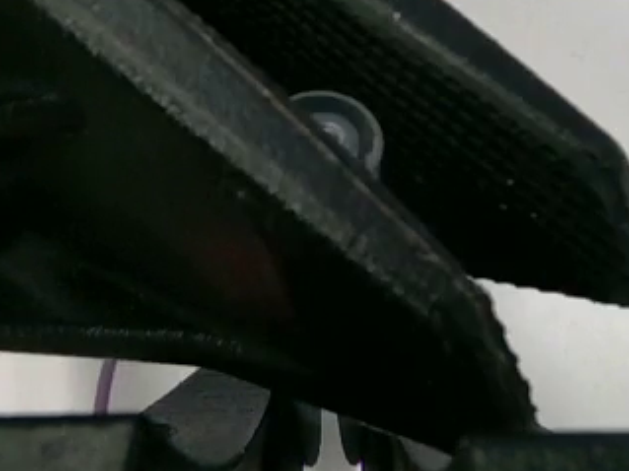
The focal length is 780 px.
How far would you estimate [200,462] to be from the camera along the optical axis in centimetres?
4.3

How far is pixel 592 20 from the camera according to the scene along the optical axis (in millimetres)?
477

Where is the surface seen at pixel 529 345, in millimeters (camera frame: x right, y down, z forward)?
(119, 61, 432)

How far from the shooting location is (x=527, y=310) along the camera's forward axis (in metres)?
0.439

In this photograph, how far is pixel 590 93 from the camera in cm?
46.1

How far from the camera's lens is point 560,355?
419 mm

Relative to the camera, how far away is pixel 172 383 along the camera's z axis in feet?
1.895

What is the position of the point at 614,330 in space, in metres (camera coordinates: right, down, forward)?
(0.157, 0.049, 0.406)

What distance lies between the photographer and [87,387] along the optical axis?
2.080 feet

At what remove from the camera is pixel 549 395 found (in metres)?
0.416

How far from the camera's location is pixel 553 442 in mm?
34

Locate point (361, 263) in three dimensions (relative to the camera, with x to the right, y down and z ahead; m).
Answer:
(0.004, 0.002, 0.058)
